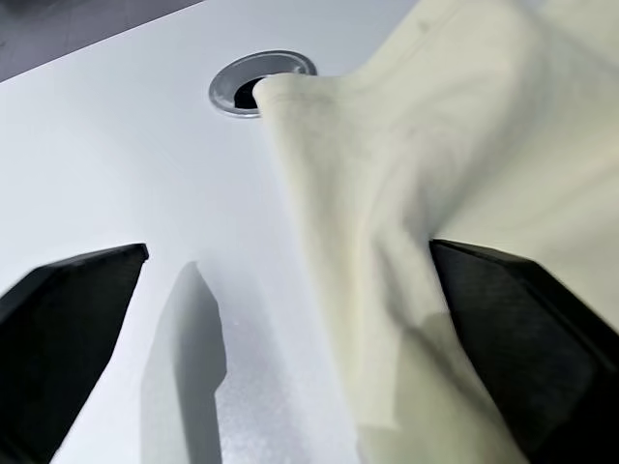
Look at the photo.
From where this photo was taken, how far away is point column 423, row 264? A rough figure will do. 3 inches.
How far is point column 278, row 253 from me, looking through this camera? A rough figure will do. 4 inches.
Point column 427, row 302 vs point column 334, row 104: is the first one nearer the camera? Yes.
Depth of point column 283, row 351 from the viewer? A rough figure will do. 4 inches.
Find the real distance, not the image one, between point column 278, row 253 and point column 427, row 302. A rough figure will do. 2 inches.
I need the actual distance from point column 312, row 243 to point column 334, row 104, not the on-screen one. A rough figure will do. 3 inches.
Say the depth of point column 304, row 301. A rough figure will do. 4 inches.
